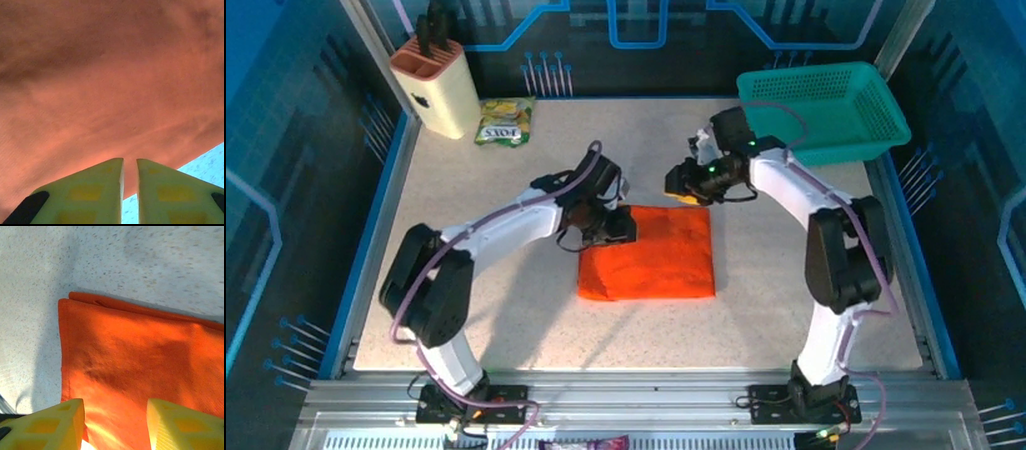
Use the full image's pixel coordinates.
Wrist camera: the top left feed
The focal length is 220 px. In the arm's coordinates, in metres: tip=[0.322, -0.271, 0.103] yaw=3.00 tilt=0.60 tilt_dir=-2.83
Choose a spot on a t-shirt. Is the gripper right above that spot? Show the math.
T-shirt: pixel (88, 58)
Going straight down, the gripper lands at: (77, 120)
Offset right in the picture ≈ 0.011 m
Offset up in the picture ≈ 0.043 m
Picture right, in the arm's axes = (cos(yaw), sin(yaw)) = (cos(3.00), sin(3.00)) = (-0.990, 0.141)
Picture up, in the arm's axes = (-sin(yaw), cos(yaw)) = (-0.141, -0.990)
Move = offset right * picture right + offset up * picture up = 0.011 * (-0.990, 0.141) + 0.043 * (-0.141, -0.990) = (-0.017, -0.041) m
Goal = tip + move = (0.322, -0.271) + (-0.017, -0.041) = (0.305, -0.312) m
Distance to move = sqrt((-0.017)^2 + (-0.041)^2) = 0.044 m
Lined up (within 0.02 m)? 0.044 >= 0.02, so no
